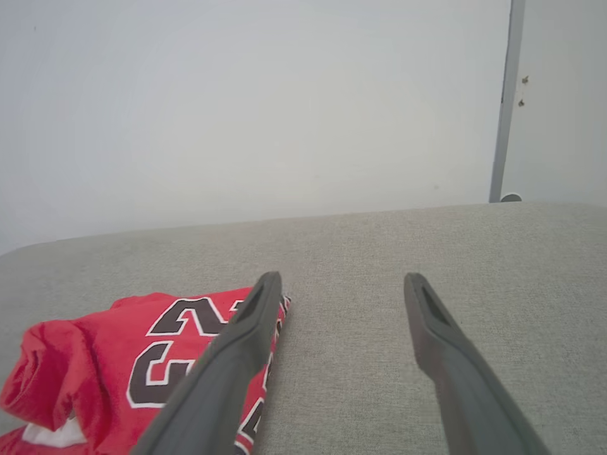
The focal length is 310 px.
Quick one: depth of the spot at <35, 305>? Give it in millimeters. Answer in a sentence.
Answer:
The distance between the lens and the spot at <35, 305> is 412 millimeters.
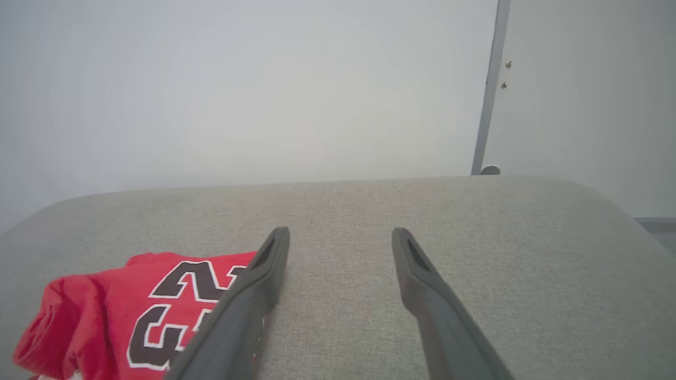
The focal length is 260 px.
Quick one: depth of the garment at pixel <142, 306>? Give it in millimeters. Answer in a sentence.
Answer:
The distance between the lens and the garment at pixel <142, 306> is 202 millimeters.
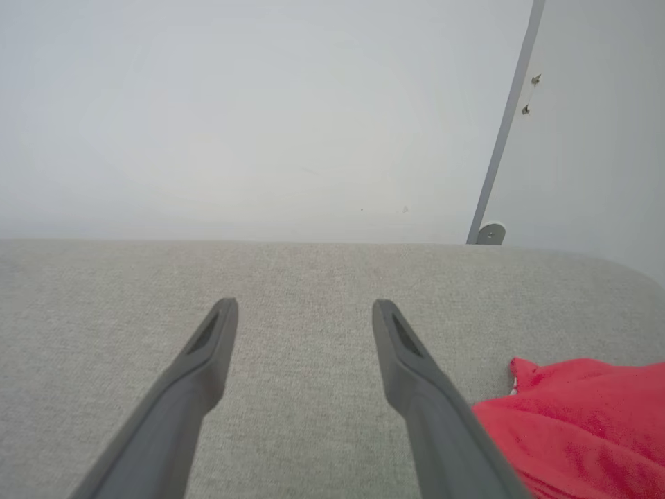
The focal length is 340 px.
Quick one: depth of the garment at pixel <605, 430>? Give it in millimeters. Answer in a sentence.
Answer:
The distance between the lens and the garment at pixel <605, 430> is 176 millimeters.
